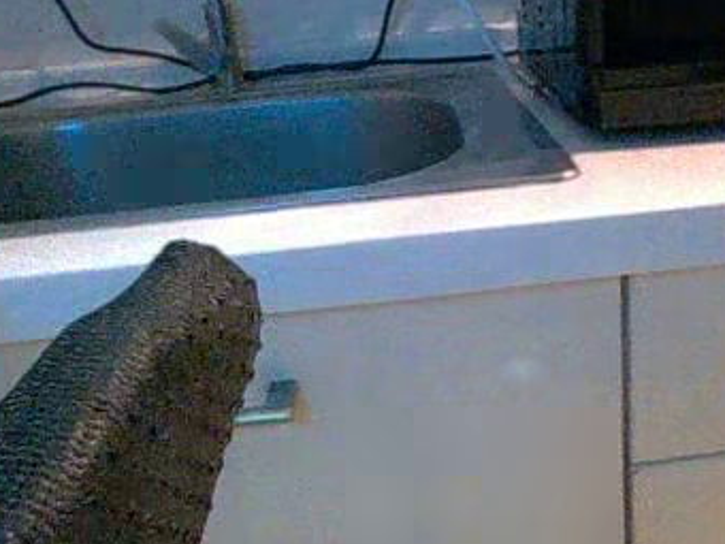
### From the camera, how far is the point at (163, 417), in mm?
80

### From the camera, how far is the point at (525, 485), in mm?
503

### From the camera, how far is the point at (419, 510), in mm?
508

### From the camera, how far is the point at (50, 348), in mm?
83

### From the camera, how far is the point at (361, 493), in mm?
502

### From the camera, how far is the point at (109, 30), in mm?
910

